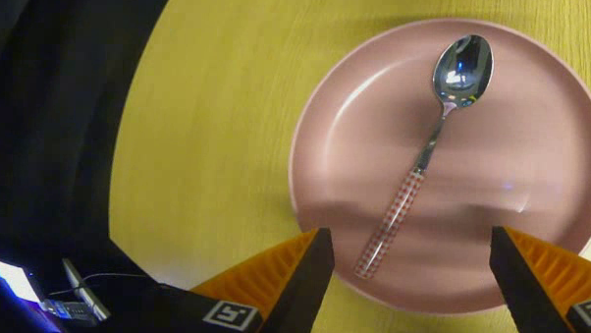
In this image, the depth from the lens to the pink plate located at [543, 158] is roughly 15.2 cm.
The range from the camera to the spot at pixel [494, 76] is 17.1 cm.
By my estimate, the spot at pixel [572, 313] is 5.5 cm from the camera.
